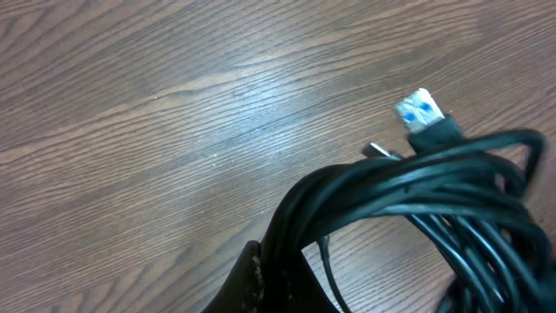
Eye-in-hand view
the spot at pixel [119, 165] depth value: 29.2 cm
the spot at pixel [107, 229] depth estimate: 28.8 cm
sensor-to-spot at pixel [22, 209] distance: 27.8 cm
